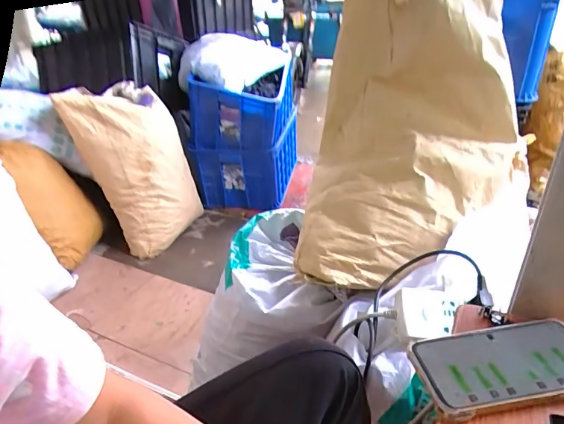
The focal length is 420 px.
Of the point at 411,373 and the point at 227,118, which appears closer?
the point at 411,373

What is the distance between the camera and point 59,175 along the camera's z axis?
1.516m

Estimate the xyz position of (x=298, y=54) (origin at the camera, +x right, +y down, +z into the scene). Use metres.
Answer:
(0.103, -0.964, 2.550)

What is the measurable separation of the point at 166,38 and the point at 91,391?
184.5 centimetres

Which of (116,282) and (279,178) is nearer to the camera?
(116,282)

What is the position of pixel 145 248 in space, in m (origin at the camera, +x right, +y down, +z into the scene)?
(-0.516, 0.137, 1.573)

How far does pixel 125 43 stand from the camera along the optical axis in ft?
5.247

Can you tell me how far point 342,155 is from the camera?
903mm

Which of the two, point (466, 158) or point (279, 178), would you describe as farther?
point (279, 178)

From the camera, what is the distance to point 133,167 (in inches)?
59.44

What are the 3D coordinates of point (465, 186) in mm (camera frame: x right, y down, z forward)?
(293, -40, 662)

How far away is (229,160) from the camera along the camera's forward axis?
1821 millimetres

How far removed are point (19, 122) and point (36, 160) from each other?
152 mm

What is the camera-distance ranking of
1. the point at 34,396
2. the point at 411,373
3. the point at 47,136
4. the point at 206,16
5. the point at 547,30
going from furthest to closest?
the point at 206,16 > the point at 47,136 > the point at 547,30 > the point at 411,373 > the point at 34,396

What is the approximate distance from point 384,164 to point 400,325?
10.36 inches

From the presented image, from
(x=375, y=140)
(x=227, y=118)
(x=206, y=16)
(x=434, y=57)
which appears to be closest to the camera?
(x=434, y=57)

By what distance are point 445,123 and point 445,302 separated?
0.311m

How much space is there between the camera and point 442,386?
36.9 centimetres

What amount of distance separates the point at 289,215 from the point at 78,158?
104.8 centimetres

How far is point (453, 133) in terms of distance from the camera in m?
0.736

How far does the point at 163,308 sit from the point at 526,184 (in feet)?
3.714

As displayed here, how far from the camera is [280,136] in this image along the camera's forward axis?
1866mm

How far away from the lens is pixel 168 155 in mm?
1541
